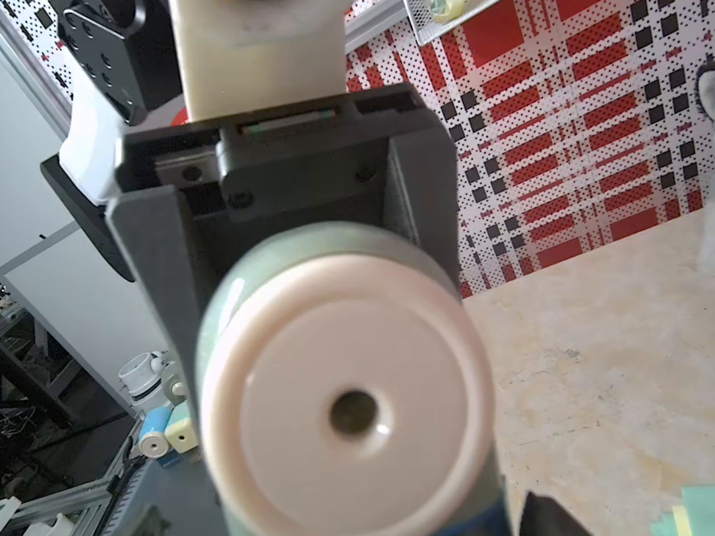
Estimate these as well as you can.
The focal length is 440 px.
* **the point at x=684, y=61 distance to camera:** 62cm.
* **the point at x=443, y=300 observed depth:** 7cm.
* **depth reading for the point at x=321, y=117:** 14cm.
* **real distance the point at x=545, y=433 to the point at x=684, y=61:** 50cm.
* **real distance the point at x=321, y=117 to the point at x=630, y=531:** 43cm.
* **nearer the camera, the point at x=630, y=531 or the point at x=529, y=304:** The point at x=630, y=531.
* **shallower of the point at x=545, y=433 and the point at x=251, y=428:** The point at x=251, y=428.
